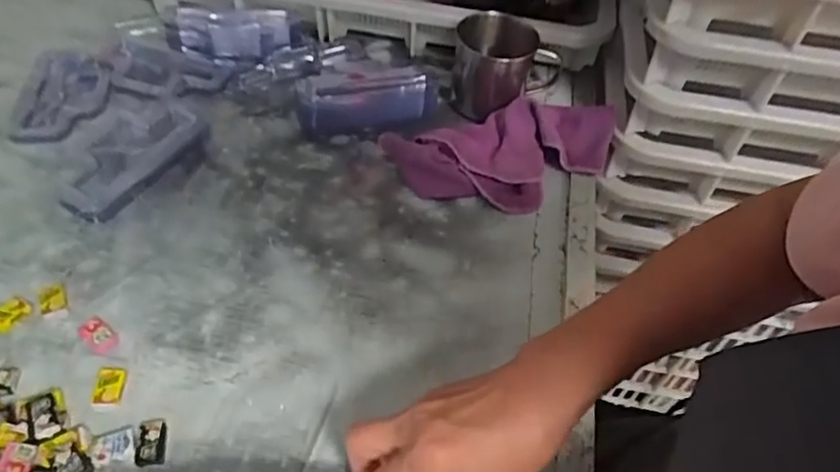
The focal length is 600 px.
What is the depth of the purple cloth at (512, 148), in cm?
56.7
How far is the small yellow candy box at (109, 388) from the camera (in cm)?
41.5
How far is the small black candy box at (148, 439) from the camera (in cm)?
39.4
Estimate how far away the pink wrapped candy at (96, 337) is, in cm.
43.9
